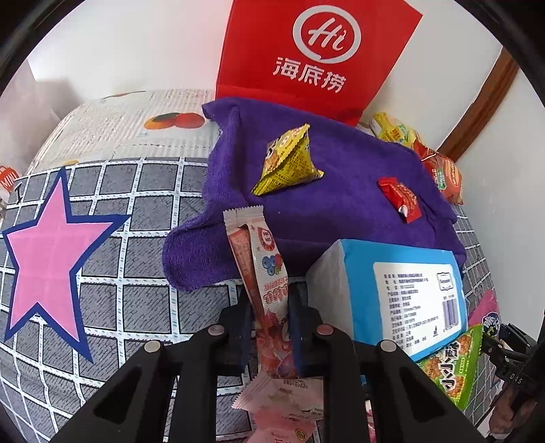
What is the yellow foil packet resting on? The yellow foil packet is resting on the purple towel.
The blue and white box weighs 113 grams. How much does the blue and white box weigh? The blue and white box weighs 113 grams.
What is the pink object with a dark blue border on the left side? It is a star shape.
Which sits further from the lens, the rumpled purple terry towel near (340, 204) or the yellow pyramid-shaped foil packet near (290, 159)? The rumpled purple terry towel
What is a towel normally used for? Drying
